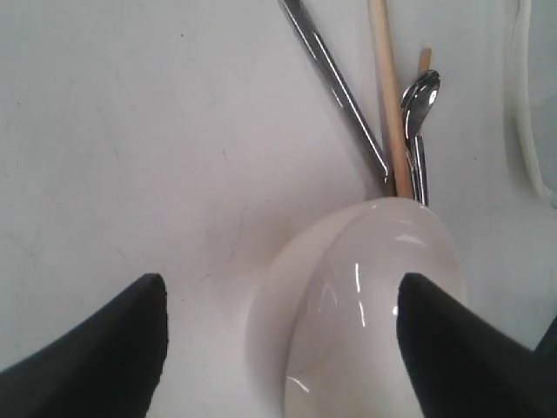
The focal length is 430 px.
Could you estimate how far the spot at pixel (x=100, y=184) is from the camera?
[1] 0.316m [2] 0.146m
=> 2
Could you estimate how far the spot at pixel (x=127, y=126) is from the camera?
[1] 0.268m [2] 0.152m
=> 2
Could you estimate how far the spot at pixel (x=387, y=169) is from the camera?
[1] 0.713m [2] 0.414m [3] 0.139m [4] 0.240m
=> 4
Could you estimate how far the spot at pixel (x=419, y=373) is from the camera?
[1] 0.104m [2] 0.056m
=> 1
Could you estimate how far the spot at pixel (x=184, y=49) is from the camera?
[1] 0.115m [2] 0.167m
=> 2
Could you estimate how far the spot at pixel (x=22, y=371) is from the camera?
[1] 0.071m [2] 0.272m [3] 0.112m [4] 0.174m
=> 1
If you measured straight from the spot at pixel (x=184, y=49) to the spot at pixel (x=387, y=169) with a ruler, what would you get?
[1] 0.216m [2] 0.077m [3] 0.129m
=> 3
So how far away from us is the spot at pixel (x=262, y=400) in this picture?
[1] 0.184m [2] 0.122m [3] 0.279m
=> 1
